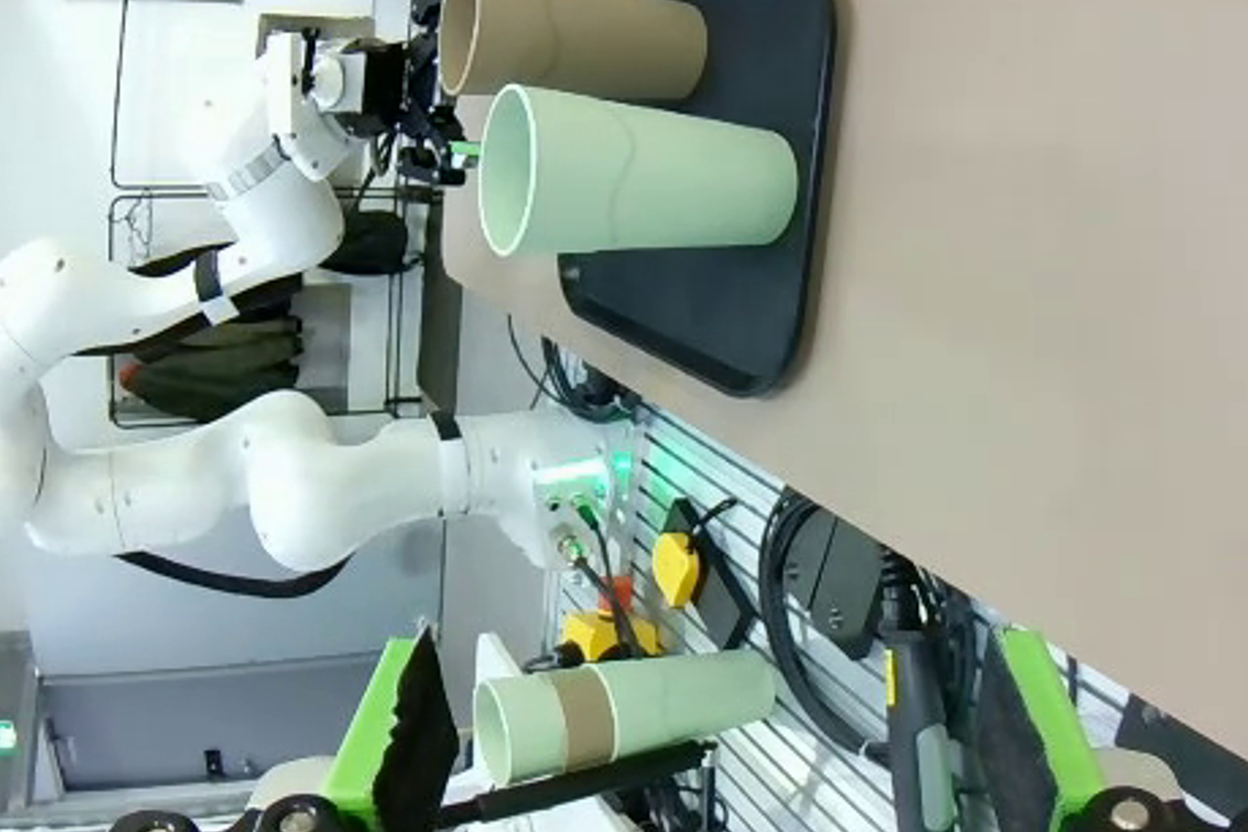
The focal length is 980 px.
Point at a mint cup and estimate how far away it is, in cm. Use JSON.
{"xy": [585, 175], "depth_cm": 45.8}
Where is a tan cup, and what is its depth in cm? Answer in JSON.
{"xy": [517, 25], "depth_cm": 54.0}
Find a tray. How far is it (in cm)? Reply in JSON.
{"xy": [713, 311], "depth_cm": 61.8}
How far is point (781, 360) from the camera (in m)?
0.533
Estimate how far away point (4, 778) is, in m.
3.230
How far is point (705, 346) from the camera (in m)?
0.628
